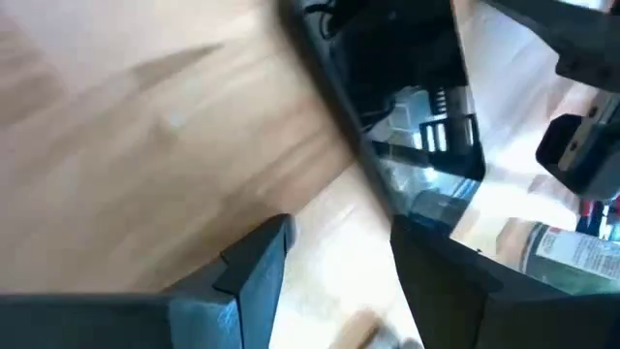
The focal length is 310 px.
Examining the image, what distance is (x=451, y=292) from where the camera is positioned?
2.72 inches

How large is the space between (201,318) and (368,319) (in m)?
0.140

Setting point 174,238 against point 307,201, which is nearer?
point 174,238

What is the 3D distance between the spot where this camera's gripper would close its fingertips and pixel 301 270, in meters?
0.028

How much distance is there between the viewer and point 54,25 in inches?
2.50

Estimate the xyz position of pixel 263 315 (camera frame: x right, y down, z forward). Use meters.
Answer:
(-0.012, 0.034, 0.077)

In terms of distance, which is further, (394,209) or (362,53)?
(394,209)

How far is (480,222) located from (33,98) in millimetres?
242

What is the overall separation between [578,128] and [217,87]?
0.188 meters

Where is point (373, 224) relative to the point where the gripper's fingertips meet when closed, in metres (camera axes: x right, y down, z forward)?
(0.018, 0.003, 0.038)

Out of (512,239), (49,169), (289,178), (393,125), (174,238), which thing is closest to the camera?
(49,169)

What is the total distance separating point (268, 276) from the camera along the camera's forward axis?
0.081m

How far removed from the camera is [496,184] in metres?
0.229

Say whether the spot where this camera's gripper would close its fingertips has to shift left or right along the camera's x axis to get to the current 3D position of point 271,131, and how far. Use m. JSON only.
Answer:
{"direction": "left", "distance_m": 0.023}

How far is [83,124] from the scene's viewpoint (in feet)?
0.230

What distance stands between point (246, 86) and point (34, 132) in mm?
51

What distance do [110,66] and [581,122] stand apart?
214 millimetres

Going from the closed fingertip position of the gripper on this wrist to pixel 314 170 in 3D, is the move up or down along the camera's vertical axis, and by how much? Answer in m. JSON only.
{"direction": "up", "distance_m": 0.022}

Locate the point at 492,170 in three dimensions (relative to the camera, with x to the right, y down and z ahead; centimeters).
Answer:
(12.5, -0.5, 21.7)

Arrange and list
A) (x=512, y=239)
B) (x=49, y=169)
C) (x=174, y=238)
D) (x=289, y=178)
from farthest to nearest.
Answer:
(x=512, y=239)
(x=289, y=178)
(x=174, y=238)
(x=49, y=169)

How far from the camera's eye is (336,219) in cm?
13.1

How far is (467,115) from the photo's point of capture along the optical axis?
6.78 inches

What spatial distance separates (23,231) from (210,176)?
0.043 metres

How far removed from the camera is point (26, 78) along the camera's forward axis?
0.205 feet

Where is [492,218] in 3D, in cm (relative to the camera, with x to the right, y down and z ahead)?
(13.7, 3.1, 23.7)

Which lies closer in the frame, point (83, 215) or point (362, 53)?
point (83, 215)

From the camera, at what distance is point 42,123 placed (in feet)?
0.215
